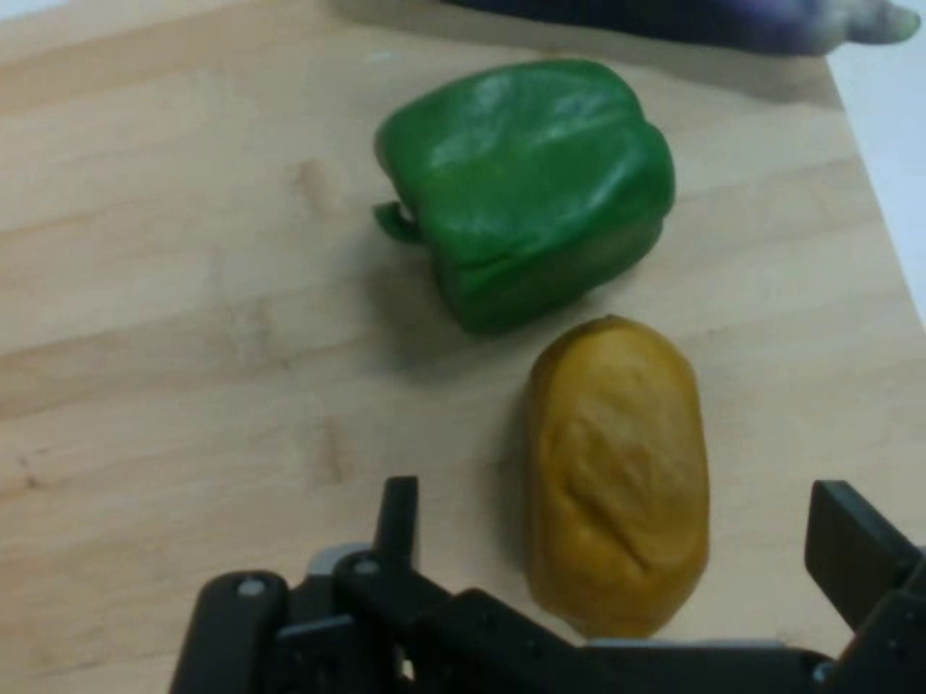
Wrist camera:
Check whether the width of the green bell pepper is under 20 cm.
1. Yes
2. No
1.
Of the yellow-brown oval potato and the wooden cutting board, which one is farther from the camera?
1. the wooden cutting board
2. the yellow-brown oval potato
1.
